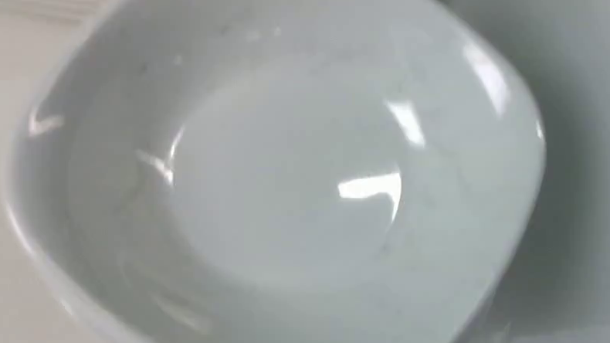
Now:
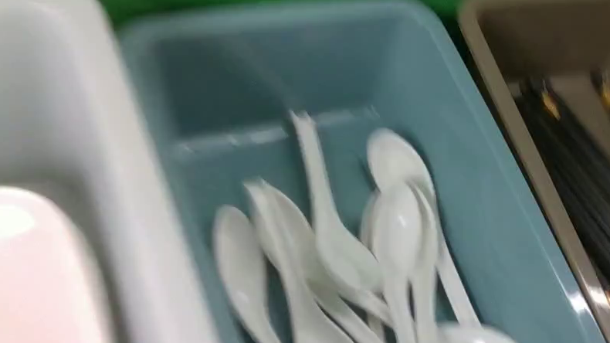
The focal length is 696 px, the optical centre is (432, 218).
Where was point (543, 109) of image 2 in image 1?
out of view
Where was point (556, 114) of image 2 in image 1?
out of view
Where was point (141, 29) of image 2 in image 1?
out of view
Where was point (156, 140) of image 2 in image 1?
out of view
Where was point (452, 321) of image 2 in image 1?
out of view
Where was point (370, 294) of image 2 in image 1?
out of view
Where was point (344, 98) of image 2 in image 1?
out of view
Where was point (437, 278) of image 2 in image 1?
out of view
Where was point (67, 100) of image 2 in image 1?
out of view
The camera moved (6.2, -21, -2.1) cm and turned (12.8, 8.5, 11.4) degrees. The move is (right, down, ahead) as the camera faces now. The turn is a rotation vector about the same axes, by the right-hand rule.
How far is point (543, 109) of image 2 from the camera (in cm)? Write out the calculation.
In image 1: out of view, so can't triangulate
Estimated depth ≈ 60.9 cm
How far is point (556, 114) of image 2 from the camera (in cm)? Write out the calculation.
In image 1: out of view, so can't triangulate
Estimated depth ≈ 61.1 cm
